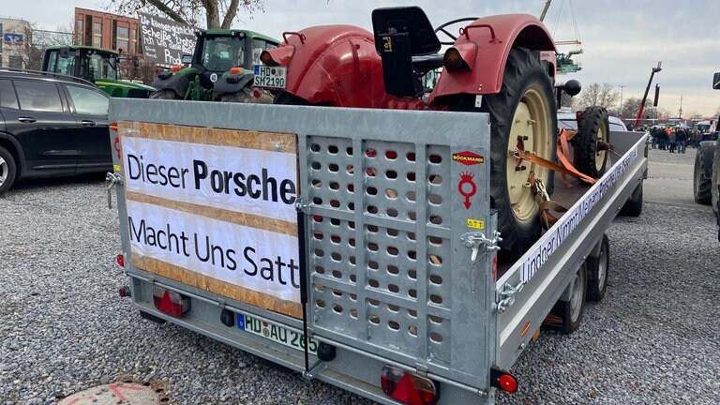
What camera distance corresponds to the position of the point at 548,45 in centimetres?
358

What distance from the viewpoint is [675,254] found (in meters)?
6.27

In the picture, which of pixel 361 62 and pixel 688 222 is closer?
pixel 361 62

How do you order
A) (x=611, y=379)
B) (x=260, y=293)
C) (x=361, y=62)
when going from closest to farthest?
(x=260, y=293)
(x=611, y=379)
(x=361, y=62)

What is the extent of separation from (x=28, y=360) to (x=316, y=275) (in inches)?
87.2

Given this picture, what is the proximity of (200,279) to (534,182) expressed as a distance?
2.18 meters

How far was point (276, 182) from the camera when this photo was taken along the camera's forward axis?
2613mm

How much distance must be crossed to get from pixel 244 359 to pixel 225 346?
0.23 meters

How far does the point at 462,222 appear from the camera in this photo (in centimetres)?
210

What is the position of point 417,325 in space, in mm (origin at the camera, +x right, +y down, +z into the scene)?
(246, 526, 2307)

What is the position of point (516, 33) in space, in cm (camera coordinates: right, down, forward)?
(88, -96, 306)

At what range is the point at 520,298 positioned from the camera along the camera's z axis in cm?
251

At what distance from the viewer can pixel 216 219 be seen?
292 centimetres

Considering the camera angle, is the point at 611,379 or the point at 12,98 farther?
the point at 12,98

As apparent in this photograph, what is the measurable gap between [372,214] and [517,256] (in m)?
1.16

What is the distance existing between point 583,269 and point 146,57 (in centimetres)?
1475

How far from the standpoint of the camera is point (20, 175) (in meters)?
8.39

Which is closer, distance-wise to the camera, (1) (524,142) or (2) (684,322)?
(1) (524,142)

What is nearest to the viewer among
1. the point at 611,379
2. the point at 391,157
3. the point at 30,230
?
the point at 391,157

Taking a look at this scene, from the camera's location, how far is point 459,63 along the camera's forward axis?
2893 millimetres

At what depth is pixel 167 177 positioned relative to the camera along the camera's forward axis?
308 cm

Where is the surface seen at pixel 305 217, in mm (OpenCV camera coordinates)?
(-256, 68, 2525)

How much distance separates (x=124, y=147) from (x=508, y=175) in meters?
2.32
